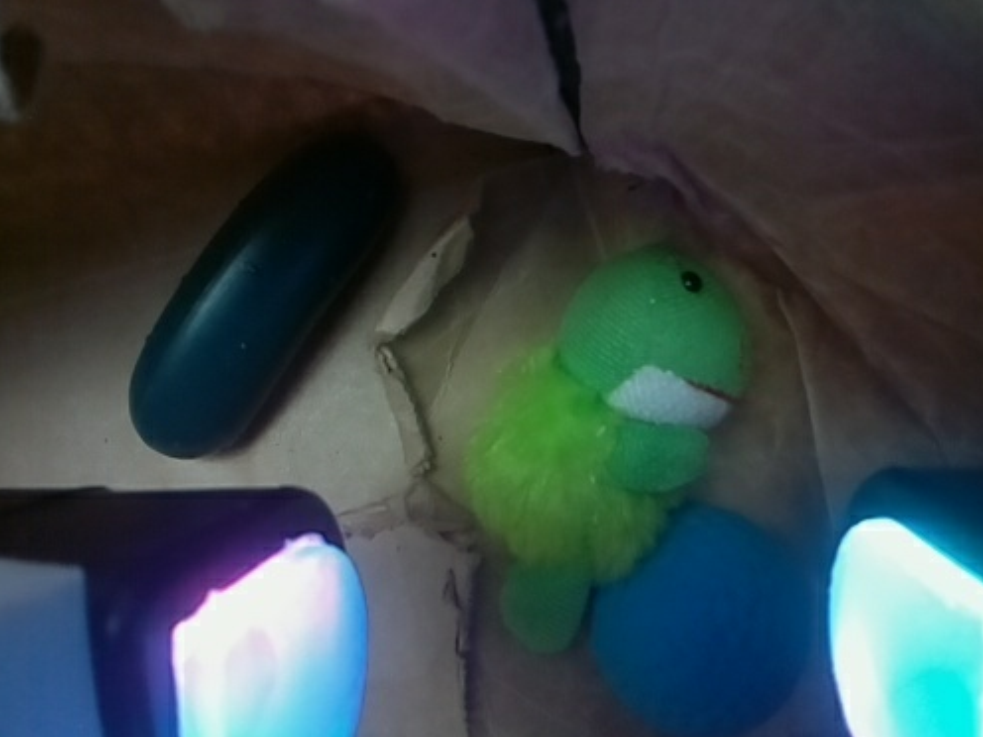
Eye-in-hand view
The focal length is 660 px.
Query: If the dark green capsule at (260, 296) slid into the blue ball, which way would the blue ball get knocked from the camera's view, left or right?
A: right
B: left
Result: A
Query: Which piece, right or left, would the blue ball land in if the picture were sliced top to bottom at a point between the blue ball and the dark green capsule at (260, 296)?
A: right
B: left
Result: A
